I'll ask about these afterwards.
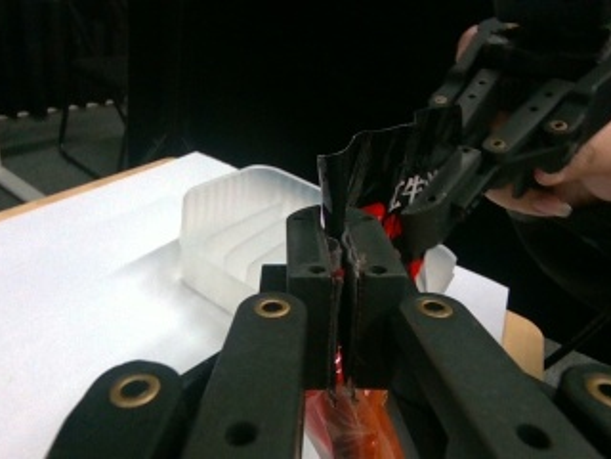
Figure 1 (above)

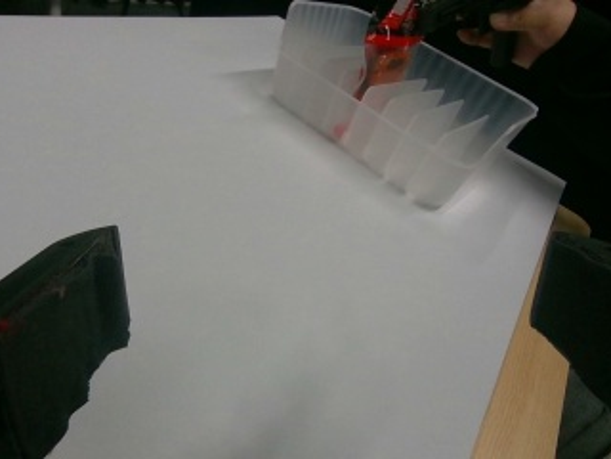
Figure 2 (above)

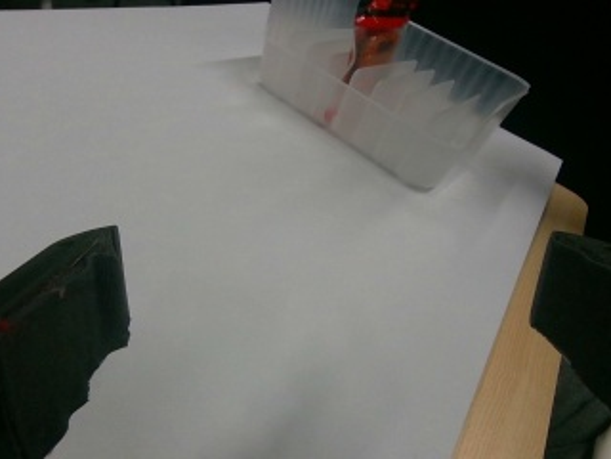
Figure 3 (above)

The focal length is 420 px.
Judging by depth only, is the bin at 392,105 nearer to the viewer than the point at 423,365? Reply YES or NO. NO.
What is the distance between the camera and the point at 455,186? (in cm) 39.7 cm.
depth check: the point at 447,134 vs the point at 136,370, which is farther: The point at 447,134.
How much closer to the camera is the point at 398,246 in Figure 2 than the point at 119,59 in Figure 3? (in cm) 6.1 cm.
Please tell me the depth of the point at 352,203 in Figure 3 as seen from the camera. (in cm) 32.4 cm.
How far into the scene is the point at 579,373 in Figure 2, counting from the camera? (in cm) 7.8 cm.
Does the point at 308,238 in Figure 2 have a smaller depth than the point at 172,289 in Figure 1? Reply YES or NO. YES.
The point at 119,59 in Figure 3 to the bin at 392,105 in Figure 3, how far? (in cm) 25.4 cm.
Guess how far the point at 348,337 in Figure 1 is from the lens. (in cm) 8.0 cm.
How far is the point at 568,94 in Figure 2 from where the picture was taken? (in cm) 46.5 cm.
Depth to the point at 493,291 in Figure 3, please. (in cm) 29.8 cm.
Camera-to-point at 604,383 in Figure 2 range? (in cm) 7.4 cm.
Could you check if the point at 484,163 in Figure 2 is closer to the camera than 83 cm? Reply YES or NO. YES.
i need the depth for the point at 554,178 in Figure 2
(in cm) 54.8 cm.
